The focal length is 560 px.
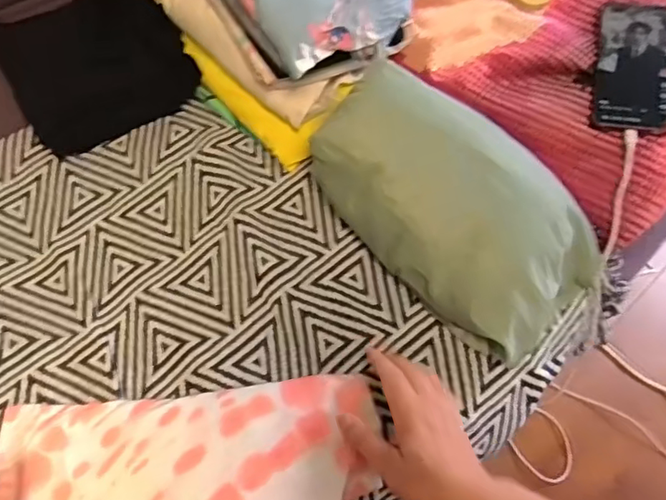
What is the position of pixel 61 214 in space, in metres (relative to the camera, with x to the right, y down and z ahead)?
(-0.324, -0.042, 0.639)

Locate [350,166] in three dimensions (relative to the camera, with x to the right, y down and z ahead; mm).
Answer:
(16, -85, 577)

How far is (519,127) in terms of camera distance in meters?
0.656

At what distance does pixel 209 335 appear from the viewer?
1.922 ft

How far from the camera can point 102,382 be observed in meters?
0.555

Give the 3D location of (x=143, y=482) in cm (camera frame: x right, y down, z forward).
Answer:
(-16.9, 20.7, 48.8)

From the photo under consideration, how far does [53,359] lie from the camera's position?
562 mm

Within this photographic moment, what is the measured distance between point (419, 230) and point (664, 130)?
287 millimetres

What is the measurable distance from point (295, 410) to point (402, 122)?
0.980ft

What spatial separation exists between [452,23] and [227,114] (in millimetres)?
296

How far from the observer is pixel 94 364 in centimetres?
56.6

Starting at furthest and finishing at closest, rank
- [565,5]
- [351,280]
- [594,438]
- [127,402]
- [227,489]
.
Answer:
[594,438]
[565,5]
[351,280]
[127,402]
[227,489]

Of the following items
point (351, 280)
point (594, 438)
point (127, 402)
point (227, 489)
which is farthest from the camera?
point (594, 438)

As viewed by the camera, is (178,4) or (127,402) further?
(178,4)

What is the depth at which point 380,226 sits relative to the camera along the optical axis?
0.584 metres

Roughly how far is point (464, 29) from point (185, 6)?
0.338m

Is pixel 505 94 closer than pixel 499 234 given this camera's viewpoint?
No

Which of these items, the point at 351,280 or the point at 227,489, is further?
the point at 351,280

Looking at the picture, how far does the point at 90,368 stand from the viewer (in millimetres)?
562

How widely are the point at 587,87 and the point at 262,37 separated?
0.360m

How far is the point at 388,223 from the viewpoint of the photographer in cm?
57.4

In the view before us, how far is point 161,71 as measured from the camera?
70.6 cm

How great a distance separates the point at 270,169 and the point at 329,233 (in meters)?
0.115
